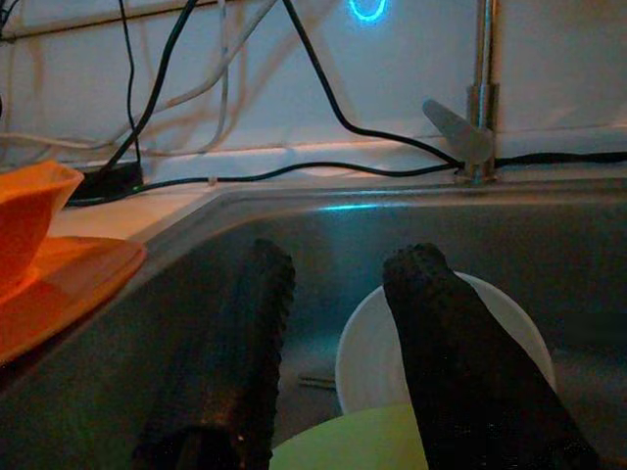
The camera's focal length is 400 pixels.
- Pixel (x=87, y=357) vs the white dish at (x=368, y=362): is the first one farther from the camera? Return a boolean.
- False
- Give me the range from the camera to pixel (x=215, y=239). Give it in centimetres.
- Estimated at 33.6 cm.
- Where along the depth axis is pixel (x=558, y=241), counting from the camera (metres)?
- That's 0.338 m.
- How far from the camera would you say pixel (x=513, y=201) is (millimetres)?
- 342 mm.
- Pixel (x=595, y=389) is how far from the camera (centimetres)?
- Roughly 34.6 cm.
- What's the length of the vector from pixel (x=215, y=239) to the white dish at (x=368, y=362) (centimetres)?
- They're about 16.9 cm apart.
